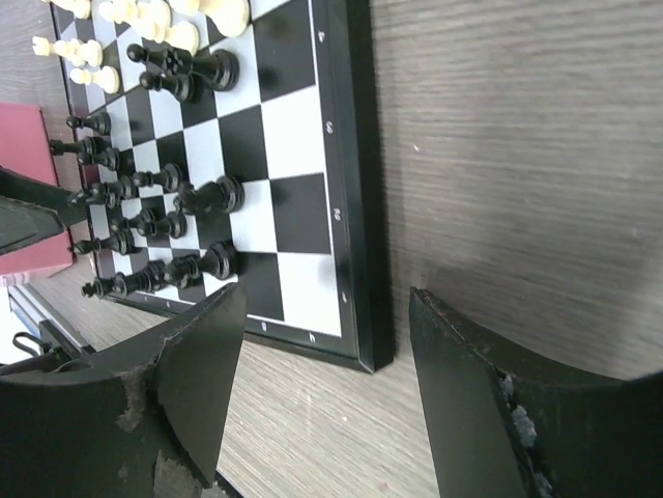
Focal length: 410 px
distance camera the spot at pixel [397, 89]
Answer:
around 144 mm
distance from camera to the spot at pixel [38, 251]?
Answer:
around 388 mm
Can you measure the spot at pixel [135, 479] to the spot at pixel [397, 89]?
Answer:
around 135 mm
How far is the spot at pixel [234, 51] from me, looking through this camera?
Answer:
around 174 mm
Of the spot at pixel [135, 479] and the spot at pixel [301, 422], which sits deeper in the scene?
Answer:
the spot at pixel [301, 422]
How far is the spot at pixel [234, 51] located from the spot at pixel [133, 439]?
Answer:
around 158 mm
